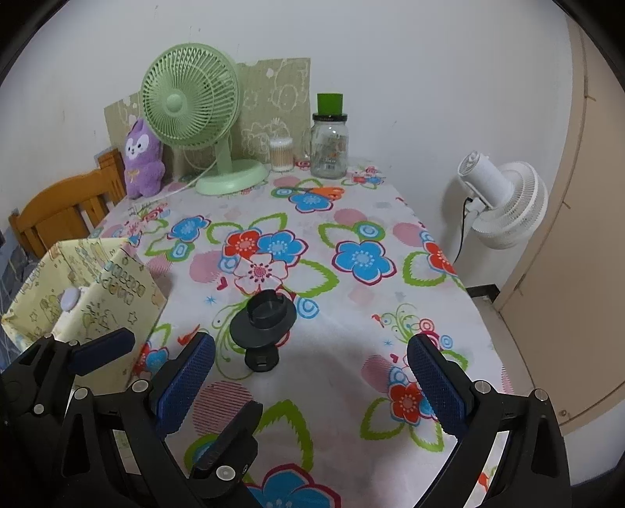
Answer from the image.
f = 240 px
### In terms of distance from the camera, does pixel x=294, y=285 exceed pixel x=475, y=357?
Yes.

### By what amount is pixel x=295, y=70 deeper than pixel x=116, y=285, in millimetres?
262 mm.

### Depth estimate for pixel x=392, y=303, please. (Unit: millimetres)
249 mm.

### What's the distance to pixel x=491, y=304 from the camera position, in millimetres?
1096 mm.

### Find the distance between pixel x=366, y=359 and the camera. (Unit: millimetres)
202 mm.

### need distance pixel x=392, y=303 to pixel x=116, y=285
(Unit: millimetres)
280 mm.

